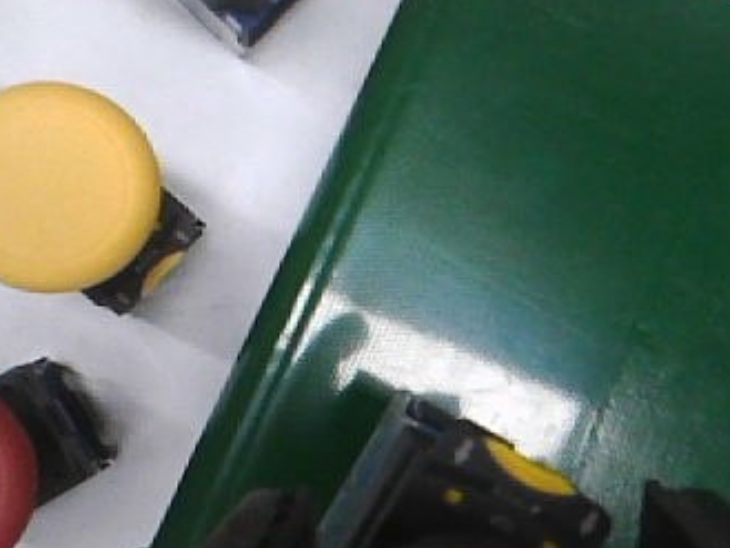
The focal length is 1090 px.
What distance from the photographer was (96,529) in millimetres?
273

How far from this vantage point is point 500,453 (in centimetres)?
13.5

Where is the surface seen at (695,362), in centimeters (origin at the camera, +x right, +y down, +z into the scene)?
(6.6, 1.8, 21.3)

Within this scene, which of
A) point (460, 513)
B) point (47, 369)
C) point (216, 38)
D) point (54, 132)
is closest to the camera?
point (460, 513)

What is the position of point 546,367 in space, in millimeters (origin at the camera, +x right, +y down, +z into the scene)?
(36, 18, 211)

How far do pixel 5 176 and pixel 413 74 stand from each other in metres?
0.077

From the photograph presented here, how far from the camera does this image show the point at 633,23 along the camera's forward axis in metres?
0.216

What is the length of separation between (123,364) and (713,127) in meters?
0.152

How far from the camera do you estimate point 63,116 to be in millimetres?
205

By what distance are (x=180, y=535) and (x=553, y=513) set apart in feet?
0.322

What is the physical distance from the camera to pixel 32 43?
0.281m

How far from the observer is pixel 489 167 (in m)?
0.213

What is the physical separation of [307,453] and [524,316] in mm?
50

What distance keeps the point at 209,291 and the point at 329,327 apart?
0.249 ft

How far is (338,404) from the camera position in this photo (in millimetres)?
209

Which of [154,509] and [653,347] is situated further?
[154,509]

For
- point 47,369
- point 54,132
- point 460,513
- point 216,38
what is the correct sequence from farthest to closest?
point 216,38 → point 47,369 → point 54,132 → point 460,513

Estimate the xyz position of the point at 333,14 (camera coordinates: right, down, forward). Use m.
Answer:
(-0.008, -0.067, 0.286)

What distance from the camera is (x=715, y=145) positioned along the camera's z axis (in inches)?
8.49

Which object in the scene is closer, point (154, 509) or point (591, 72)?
point (591, 72)

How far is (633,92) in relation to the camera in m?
0.216
